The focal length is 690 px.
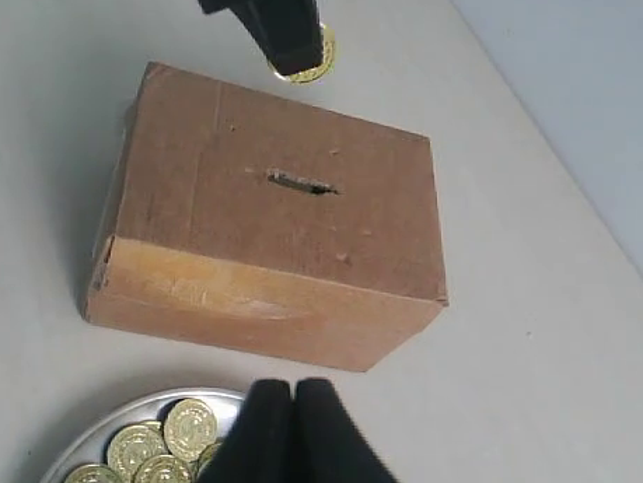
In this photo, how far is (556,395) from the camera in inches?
21.23

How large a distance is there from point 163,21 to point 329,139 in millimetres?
250

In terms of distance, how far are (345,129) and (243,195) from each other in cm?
9.7

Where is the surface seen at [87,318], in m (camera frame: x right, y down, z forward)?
(-0.143, 0.047, 0.416)

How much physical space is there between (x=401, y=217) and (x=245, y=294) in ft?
0.352

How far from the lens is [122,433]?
1.284 ft

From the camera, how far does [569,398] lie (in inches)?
21.33

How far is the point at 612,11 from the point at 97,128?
44.2 centimetres

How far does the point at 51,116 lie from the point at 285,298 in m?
0.241

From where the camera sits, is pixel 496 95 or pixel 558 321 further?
pixel 496 95

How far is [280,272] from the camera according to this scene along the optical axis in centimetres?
36.9

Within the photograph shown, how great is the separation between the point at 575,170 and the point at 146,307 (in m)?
0.445

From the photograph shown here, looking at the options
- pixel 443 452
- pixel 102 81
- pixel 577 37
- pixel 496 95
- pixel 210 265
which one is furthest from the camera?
pixel 496 95

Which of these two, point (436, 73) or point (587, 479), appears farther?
point (436, 73)

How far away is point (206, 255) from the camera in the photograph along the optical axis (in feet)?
1.168

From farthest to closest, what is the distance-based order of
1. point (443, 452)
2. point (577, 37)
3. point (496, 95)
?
point (496, 95)
point (577, 37)
point (443, 452)

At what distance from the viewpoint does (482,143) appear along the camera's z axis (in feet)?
2.219

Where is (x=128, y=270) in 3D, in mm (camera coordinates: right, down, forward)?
(-103, 16, 365)

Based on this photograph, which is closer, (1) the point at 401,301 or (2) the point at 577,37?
(1) the point at 401,301

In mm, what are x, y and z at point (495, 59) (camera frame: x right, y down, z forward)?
(182, -191, 736)

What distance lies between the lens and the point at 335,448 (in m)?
0.092

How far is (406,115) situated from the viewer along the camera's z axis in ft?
2.151

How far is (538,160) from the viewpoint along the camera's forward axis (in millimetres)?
694
